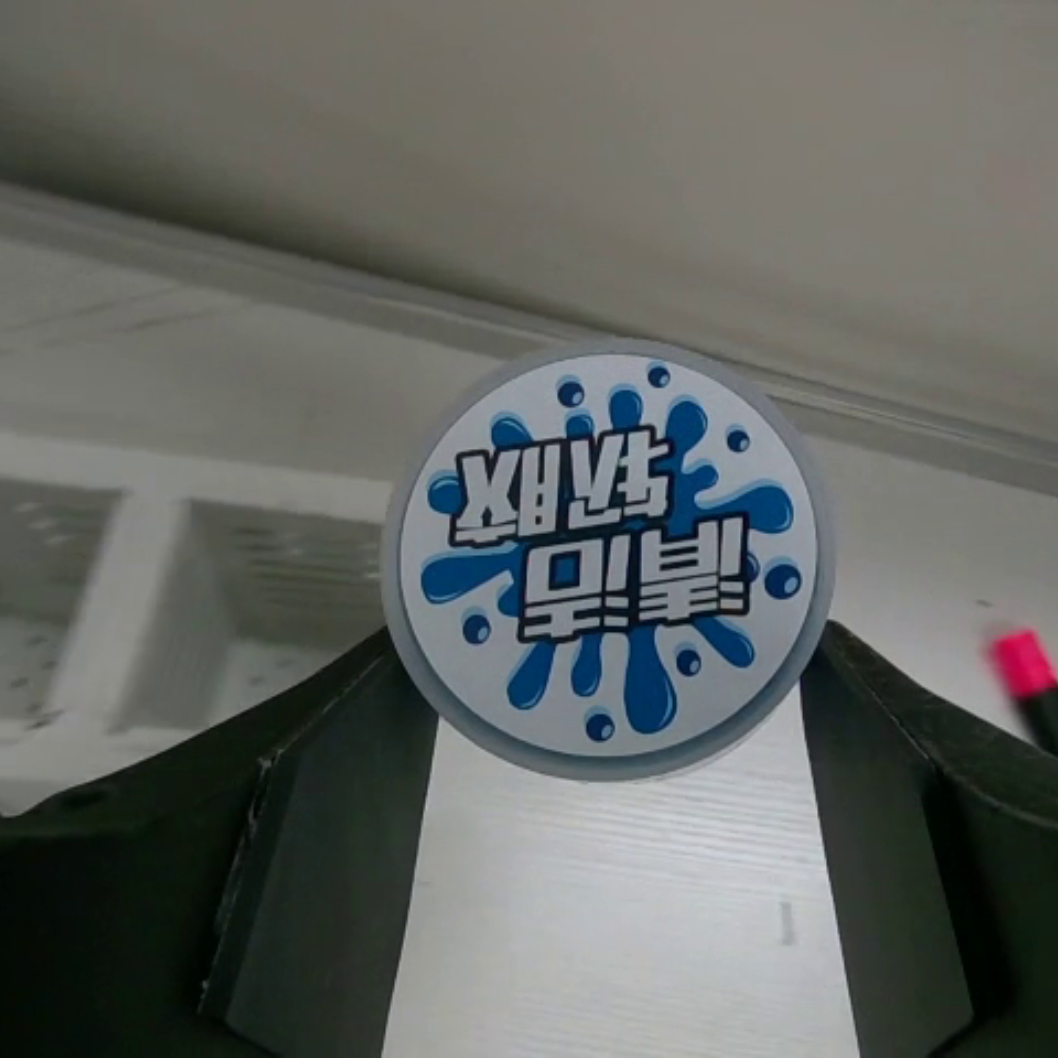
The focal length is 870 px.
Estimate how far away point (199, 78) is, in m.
0.416
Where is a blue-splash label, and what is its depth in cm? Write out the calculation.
Position in the image: (609, 589)
Opposite edges: (386, 559), (821, 559)
Size in the image = 821 − 386 = 435 px
Physical size ≈ 5.8 cm
Distance from the camera = focal length × physical size / size in the image = 870 × 5.8 / 435 = 11.6 cm
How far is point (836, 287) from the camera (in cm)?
46.2
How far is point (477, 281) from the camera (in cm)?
51.0
